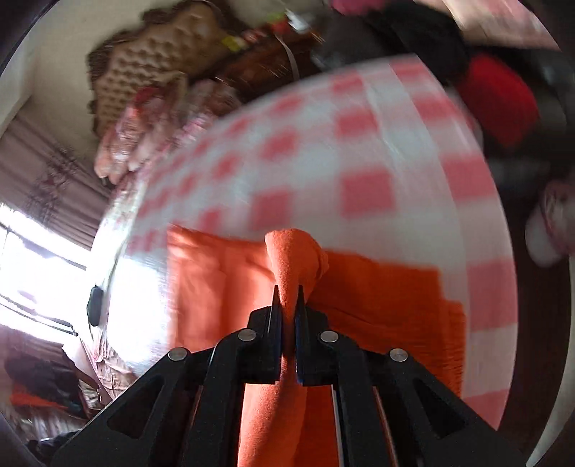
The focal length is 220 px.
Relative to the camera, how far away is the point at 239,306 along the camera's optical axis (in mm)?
224

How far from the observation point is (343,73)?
0.307 meters

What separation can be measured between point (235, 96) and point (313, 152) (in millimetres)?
1003

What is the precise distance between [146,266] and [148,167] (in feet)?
3.456

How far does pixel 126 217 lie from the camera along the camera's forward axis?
103.2 centimetres

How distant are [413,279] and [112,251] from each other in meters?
1.419

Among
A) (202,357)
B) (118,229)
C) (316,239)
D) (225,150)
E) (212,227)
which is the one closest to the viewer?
(202,357)

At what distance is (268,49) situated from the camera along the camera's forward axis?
685 millimetres

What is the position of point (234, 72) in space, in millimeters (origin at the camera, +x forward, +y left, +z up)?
(807, 256, 785)

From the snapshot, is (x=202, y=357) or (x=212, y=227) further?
(x=212, y=227)

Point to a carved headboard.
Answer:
(162, 61)

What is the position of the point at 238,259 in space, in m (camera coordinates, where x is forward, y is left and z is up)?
(0.242, 0.056, -0.023)

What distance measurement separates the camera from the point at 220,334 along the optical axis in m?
0.224

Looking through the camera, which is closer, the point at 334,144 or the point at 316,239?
the point at 316,239

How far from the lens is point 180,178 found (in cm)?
45.3

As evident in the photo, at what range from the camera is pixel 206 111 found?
3.150 ft

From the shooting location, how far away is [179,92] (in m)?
1.051

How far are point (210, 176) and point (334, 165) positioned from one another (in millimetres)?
238
